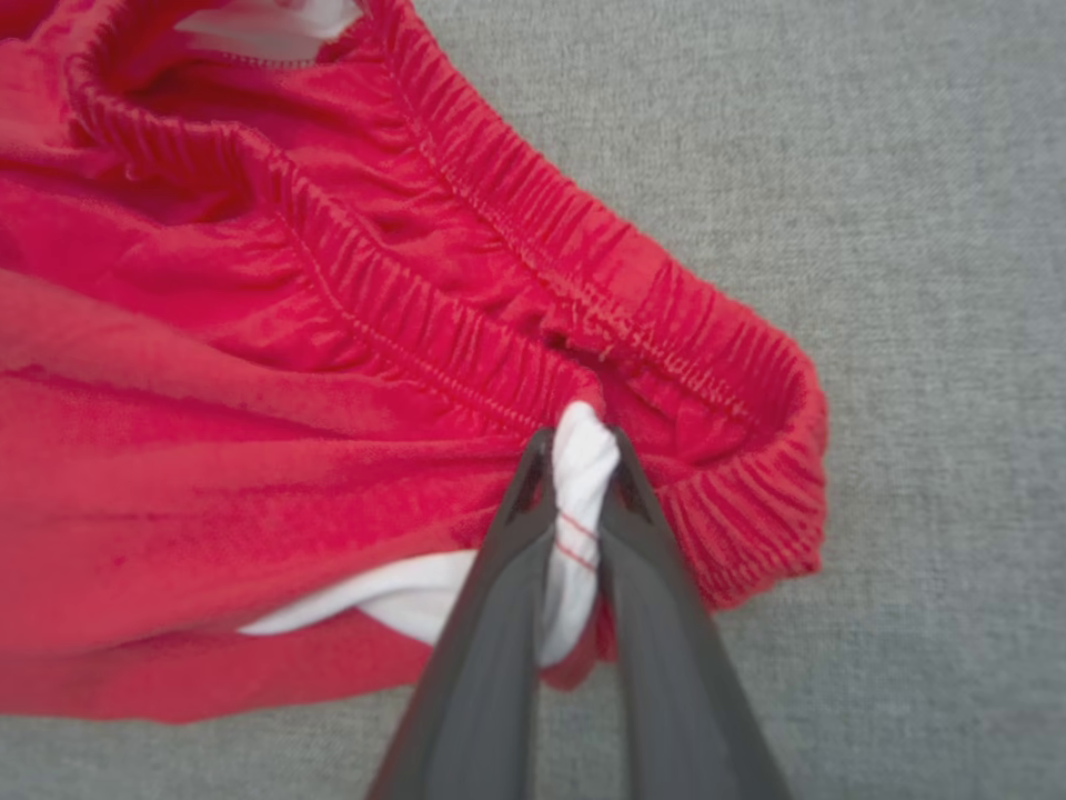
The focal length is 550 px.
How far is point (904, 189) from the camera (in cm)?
10.2
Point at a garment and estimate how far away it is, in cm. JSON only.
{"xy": [243, 292], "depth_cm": 11.8}
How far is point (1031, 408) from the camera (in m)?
0.088
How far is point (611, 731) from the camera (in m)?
0.091
